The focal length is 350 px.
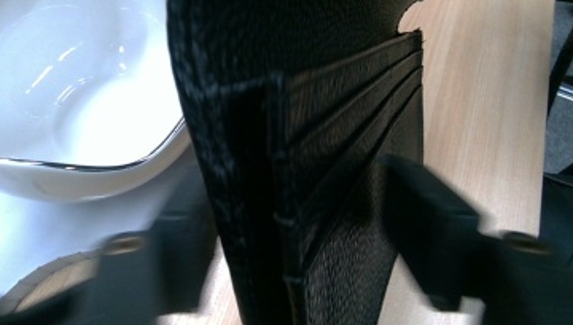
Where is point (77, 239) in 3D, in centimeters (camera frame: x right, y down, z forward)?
(-11.6, 4.3, 18.4)

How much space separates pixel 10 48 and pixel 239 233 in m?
0.20

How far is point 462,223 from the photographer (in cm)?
7.0

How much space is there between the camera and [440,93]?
27.9cm

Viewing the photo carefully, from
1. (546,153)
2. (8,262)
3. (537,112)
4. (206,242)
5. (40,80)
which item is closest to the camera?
(206,242)

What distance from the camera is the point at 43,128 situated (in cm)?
19.9

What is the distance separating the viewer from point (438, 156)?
0.831 feet

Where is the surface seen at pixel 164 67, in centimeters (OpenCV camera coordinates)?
(-7.7, -6.0, 21.5)

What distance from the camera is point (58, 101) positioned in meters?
0.21

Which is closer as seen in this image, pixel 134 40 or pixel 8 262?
pixel 8 262

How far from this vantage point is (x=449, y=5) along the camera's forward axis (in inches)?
12.84

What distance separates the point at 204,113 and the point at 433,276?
5.8 cm

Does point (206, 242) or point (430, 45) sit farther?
point (430, 45)

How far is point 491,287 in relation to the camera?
6.7 centimetres

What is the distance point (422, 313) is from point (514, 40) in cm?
25.6

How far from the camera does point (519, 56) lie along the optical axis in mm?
307

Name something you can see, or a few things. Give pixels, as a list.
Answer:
- wallet [312, 155]

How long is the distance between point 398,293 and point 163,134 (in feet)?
0.56
